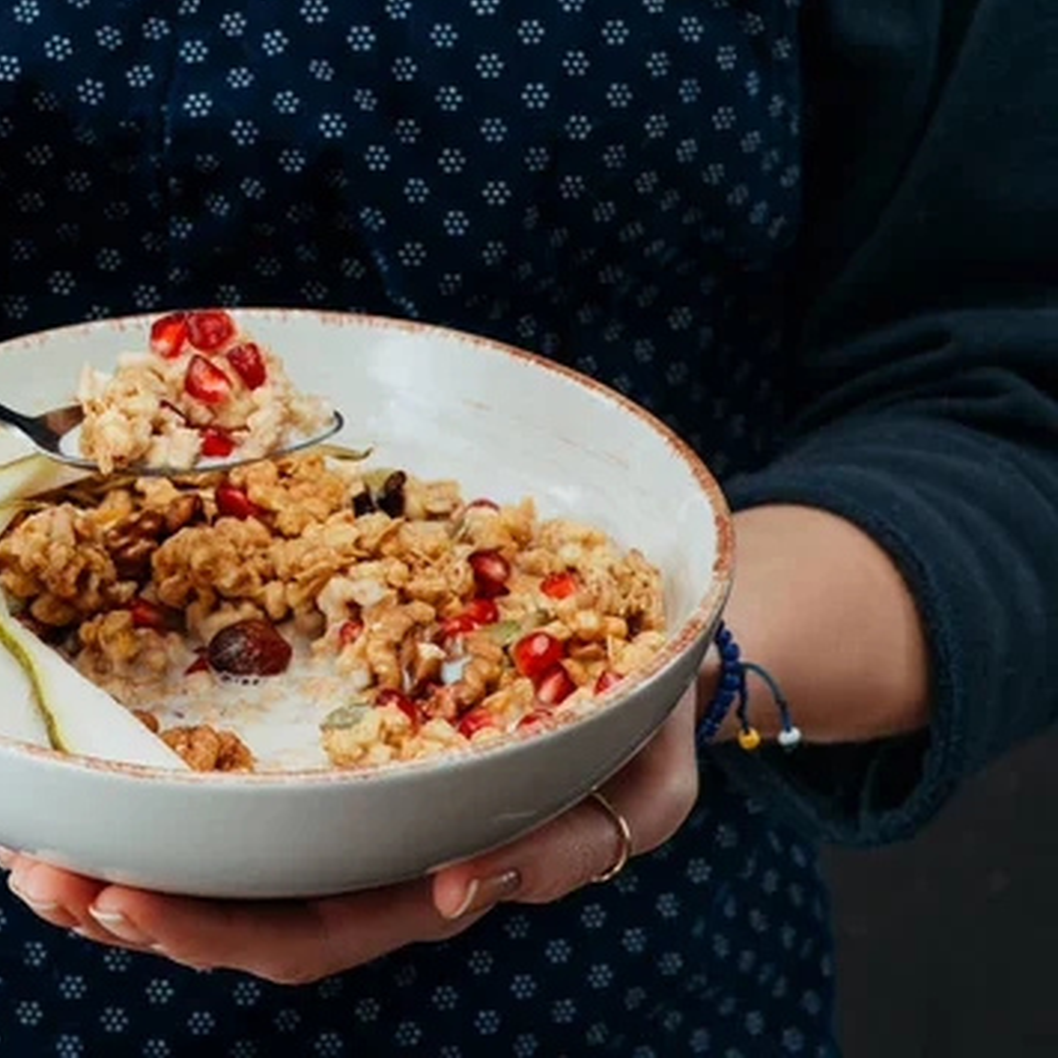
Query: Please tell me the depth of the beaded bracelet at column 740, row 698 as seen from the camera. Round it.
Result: around 0.68 m
